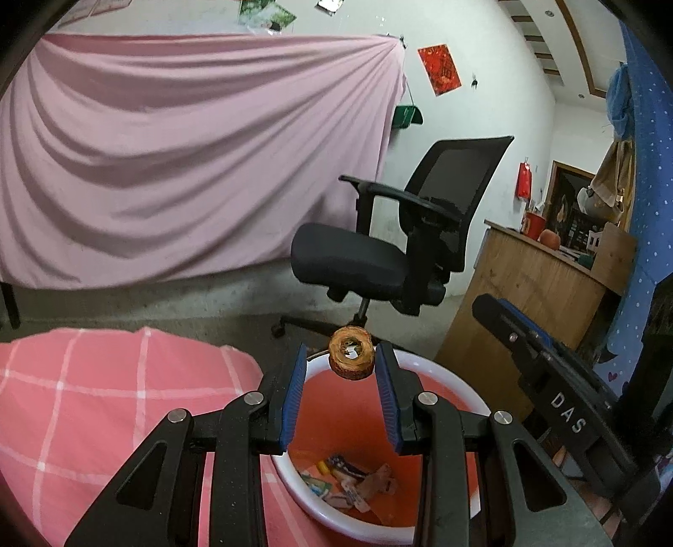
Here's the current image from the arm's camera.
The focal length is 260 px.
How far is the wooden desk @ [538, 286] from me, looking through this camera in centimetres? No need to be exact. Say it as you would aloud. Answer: fifty-three centimetres
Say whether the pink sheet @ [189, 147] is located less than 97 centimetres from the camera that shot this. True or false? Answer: true
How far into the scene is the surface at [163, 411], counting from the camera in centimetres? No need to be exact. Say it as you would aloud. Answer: seventeen centimetres
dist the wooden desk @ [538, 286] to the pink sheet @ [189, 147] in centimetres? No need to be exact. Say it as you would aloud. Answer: one hundred fourteen centimetres
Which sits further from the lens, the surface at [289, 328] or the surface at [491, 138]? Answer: the surface at [289, 328]
